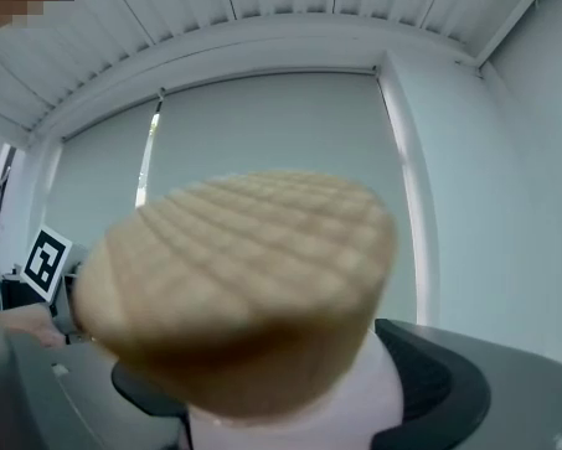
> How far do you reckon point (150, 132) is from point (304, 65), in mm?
1293mm.
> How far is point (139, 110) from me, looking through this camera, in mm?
1323mm.
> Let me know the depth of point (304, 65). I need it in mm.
1166mm.
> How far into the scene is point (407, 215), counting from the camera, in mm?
912mm.
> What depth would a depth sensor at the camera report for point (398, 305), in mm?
824mm.
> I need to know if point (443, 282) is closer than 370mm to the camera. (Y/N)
N.
